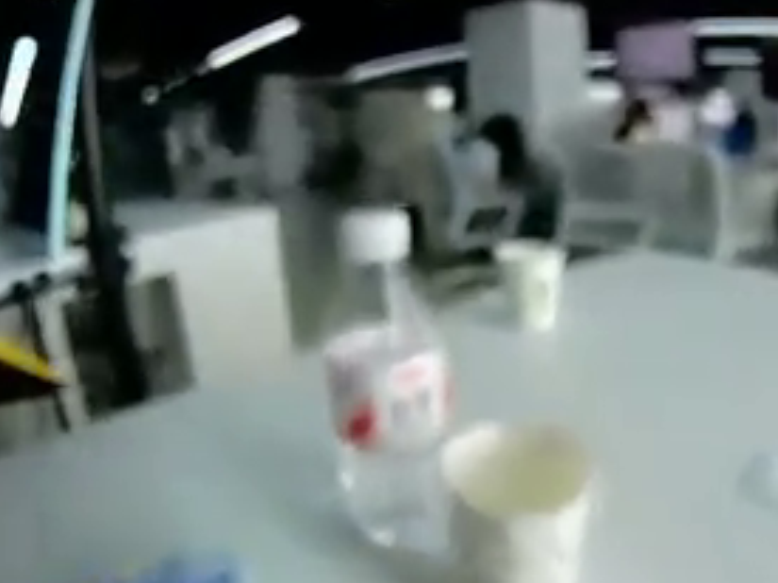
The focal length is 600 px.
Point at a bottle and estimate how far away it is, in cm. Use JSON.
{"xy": [386, 358], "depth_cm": 28.1}
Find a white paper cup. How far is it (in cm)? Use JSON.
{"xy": [516, 482], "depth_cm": 26.4}
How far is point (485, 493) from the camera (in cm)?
24.5
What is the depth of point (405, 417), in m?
0.291
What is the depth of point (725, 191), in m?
2.021
